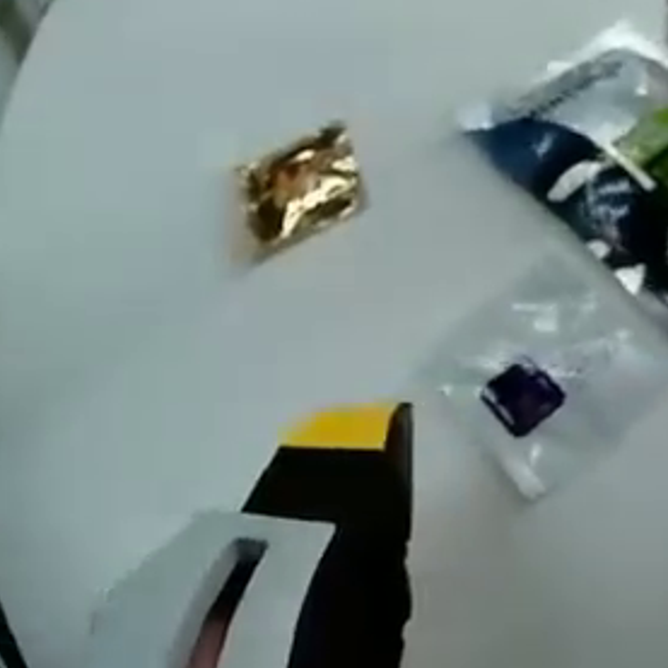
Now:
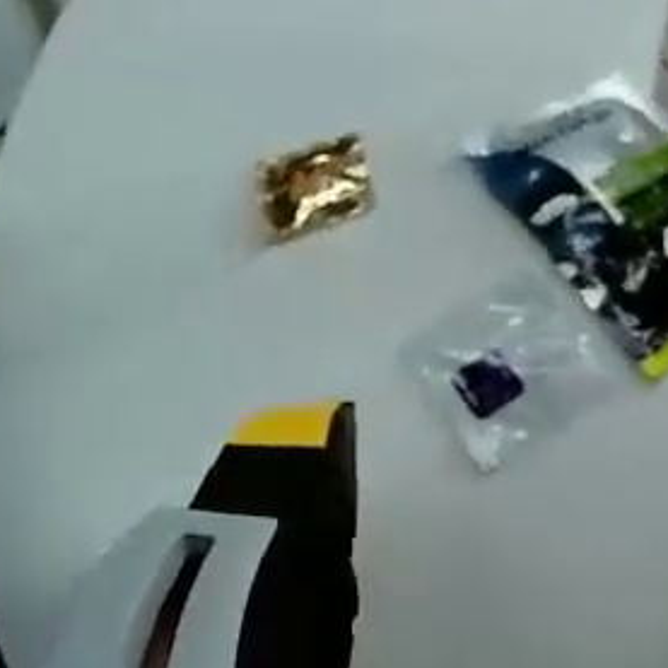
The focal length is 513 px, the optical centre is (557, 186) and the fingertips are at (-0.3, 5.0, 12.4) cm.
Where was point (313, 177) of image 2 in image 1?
[298, 177]
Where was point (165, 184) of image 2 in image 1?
[145, 206]
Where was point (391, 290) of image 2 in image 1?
[398, 297]
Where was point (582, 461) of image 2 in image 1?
[641, 474]
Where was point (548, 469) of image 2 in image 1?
[603, 487]
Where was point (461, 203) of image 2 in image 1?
[467, 185]
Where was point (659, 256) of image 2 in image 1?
out of view
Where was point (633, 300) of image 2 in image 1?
out of view
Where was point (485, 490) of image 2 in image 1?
[534, 518]
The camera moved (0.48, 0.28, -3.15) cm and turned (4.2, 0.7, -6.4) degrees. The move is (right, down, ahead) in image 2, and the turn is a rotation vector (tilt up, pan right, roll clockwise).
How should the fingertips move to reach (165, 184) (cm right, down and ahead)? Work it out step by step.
Match in image 1: (145, 206)
Lens distortion: too large to triangulate
Estimated depth ≈ 24.2 cm
Right of the camera ≈ -23.7 cm
Down from the camera ≈ -0.1 cm
Offset = (right, down, depth) - fingertips = (-23.7, -0.1, 24.2) - (-0.3, 5.0, 12.4) = (-23.4, -5.1, 11.8) cm
Between the fingers? no
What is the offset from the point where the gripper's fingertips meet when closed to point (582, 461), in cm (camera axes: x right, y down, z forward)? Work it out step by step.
Match in image 1: (641, 474)
Lens distortion: large, but it mostly cancels out here
With the camera's turn undone = (641, 474) rotated by (-4.2, -0.7, 6.4) degrees = (602, 533)
Shift in y = 533 - 461 = 72 px
Pixels from centre = 533 - 186 = 347 px
Depth = (focal length × move down - pixels from centre × move ahead) / shift = (513 × 0.28 - 347 × (-3.15)) / 72 = (143.64 - (-1093.05)) / 72 = 1236.69 / 72 = 17.2 cm
Right of the camera ≈ 0.9 cm
Down from the camera ≈ 10.3 cm
Offset = (right, down, depth) - fingertips = (0.9, 10.3, 17.2) - (-0.3, 5.0, 12.4) = (1.2, 5.3, 4.8) cm
Between the fingers? no
